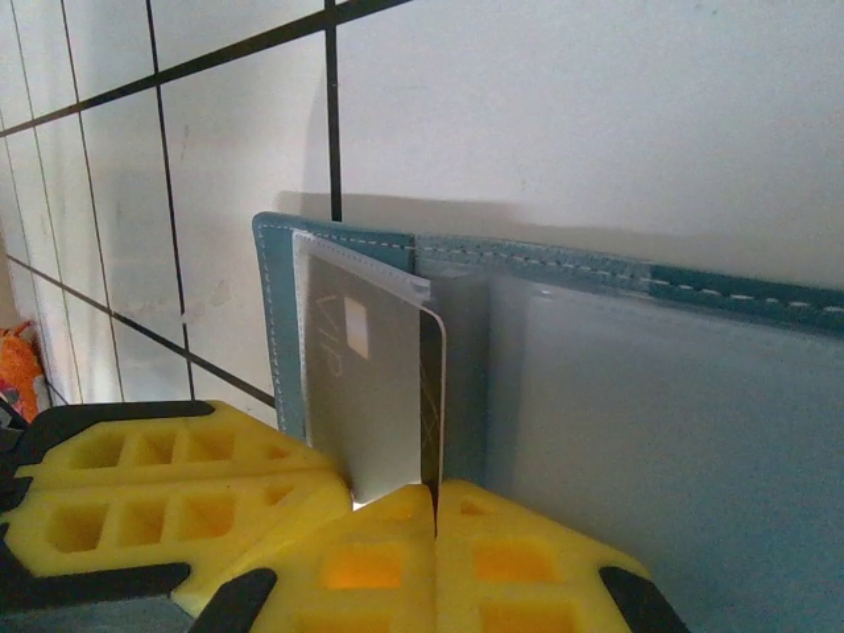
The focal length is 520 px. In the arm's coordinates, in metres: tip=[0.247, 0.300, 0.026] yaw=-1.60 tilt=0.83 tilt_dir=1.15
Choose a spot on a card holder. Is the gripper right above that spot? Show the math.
Card holder: at (649, 402)
Spot straight below the gripper: (485, 485)
Error right in the image ≈ 0.032 m
Error up in the image ≈ 0.026 m
Image right, in the arm's axes = (cos(yaw), sin(yaw)) = (cos(-1.60), sin(-1.60)) = (-0.029, -1.000)
Image up, in the arm's axes = (-sin(yaw), cos(yaw)) = (1.000, -0.029)
Move = error right × image right + error up × image up = 0.032 × (-0.029, -1.000) + 0.026 × (1.000, -0.029) = (0.025, -0.033) m
Target = tip + move = (0.247, 0.300) + (0.025, -0.033) = (0.272, 0.267) m
Length of the move = √(0.025² + (-0.033)²) = 0.041 m
Lined up (within 0.02 m)? 0.041 ≥ 0.02, so no
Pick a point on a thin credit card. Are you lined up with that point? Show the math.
Thin credit card: at (373, 348)
Spot straight below the gripper: (485, 485)
Error right in the image ≈ -0.021 m
Error up in the image ≈ 0.026 m
Image right, in the arm's axes = (cos(yaw), sin(yaw)) = (cos(-1.60), sin(-1.60)) = (-0.029, -1.000)
Image up, in the arm's axes = (-sin(yaw), cos(yaw)) = (1.000, -0.029)
Move = error right × image right + error up × image up = -0.021 × (-0.029, -1.000) + 0.026 × (1.000, -0.029) = (0.027, 0.020) m
Target = tip + move = (0.247, 0.300) + (0.027, 0.020) = (0.274, 0.320) m
Length of the move = √(0.027² + 0.020²) = 0.034 m
Lined up (within 0.02 m)? 0.034 ≥ 0.02, so no
